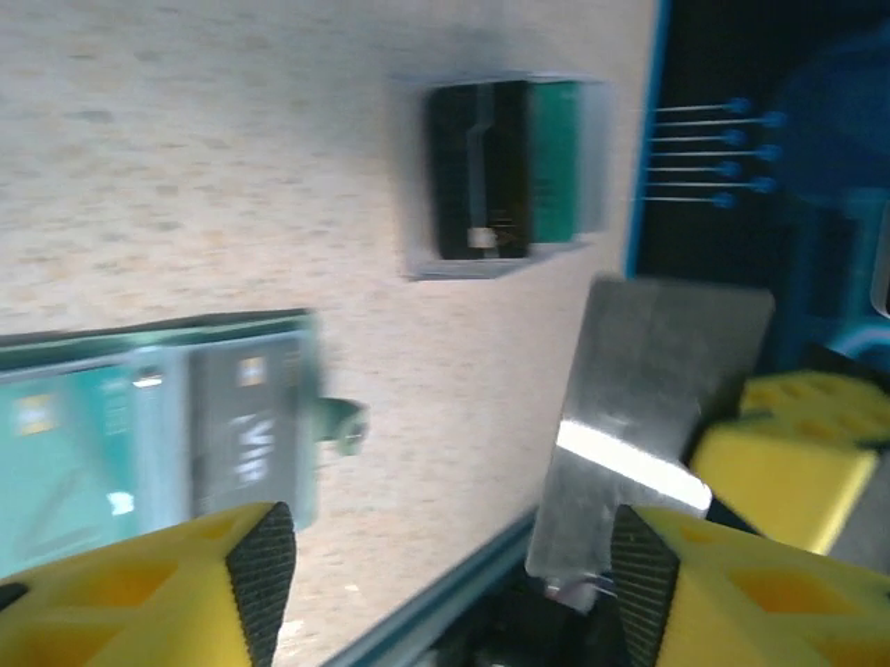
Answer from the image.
Please report the distance between the fingertips and the teal credit card near (x=66, y=437). I need it in cm. 13.2
whats the distance gripper tips -> the dark VIP card near (x=242, y=420)
I need it in cm. 14.3
